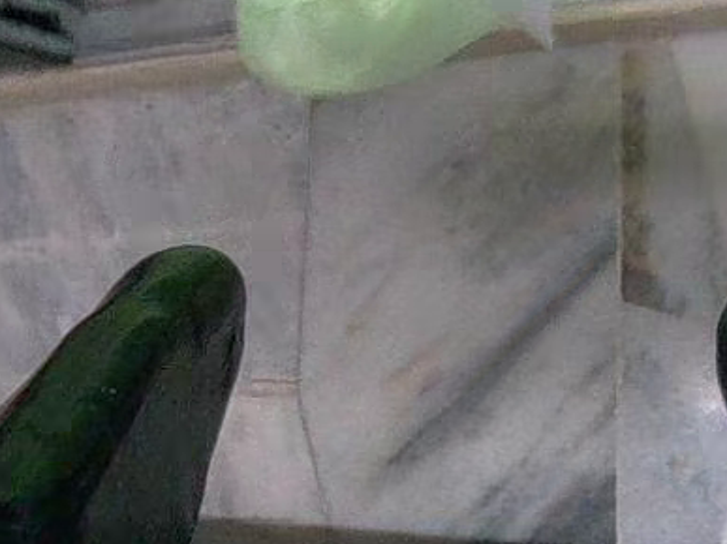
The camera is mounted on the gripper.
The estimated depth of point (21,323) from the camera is 0.833 metres.
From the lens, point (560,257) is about 0.637 metres away.
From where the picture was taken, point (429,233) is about 0.675 metres away.
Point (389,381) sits 0.716 metres from the camera.
